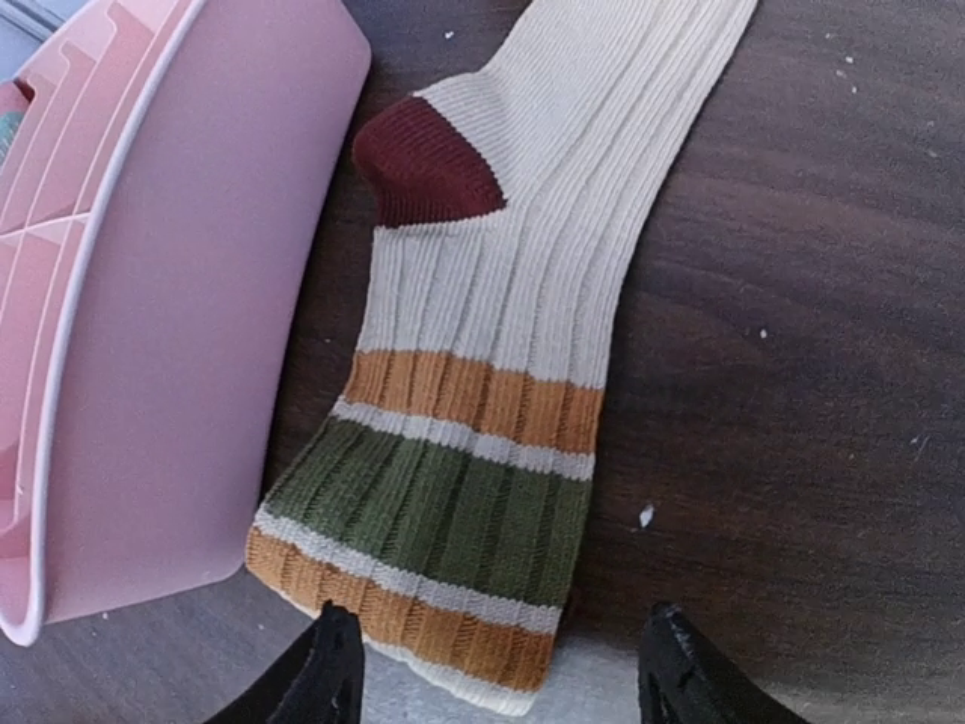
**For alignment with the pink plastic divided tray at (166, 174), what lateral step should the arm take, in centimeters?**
left 7.8 cm

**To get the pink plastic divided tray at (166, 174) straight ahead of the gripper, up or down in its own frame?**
up

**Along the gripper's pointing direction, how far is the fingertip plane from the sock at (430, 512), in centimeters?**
about 3.1 cm

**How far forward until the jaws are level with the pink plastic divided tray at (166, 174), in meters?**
about 0.044 m

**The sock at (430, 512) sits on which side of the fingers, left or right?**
left

